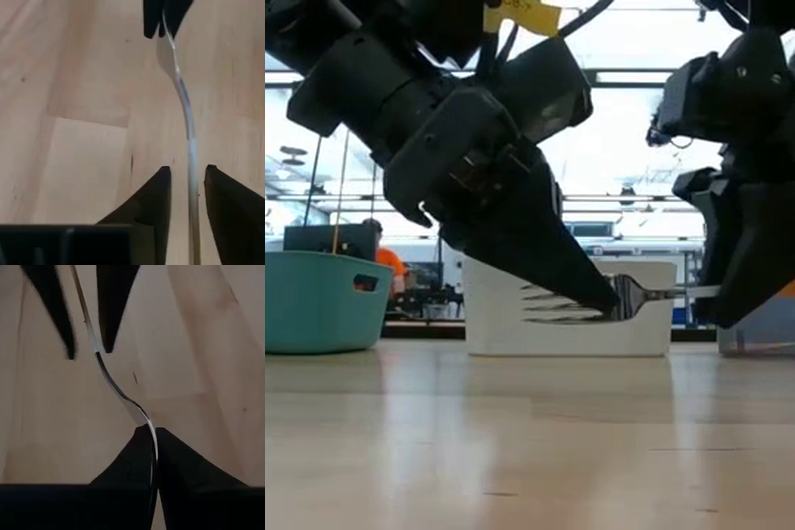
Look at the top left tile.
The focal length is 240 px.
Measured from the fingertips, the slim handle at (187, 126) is 4.2 cm away.
